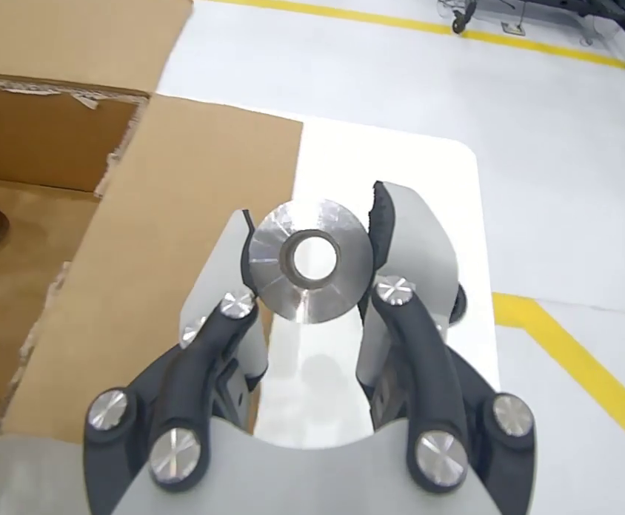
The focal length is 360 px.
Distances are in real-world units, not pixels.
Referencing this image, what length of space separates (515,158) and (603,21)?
1.548 metres

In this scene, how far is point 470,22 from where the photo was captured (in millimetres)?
1678

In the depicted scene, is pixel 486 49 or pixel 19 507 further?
pixel 486 49

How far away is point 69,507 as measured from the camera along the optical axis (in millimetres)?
290

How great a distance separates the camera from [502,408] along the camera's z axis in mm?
70

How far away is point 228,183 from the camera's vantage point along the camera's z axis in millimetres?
228

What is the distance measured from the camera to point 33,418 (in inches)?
6.81

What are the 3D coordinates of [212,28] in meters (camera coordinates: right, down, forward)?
(-0.481, -1.074, 1.536)

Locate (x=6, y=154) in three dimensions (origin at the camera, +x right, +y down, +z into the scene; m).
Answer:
(-0.311, -0.103, 0.341)

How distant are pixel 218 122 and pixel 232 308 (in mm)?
205

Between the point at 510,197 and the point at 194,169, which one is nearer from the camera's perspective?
the point at 194,169

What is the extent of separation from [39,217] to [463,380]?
0.452 meters

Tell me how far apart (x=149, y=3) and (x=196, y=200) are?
0.718ft

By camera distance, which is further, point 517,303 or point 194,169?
point 517,303

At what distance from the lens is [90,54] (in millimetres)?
267

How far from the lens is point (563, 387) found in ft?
2.998

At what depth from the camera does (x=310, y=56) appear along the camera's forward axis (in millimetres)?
1471

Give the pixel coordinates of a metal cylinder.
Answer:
(310,260)
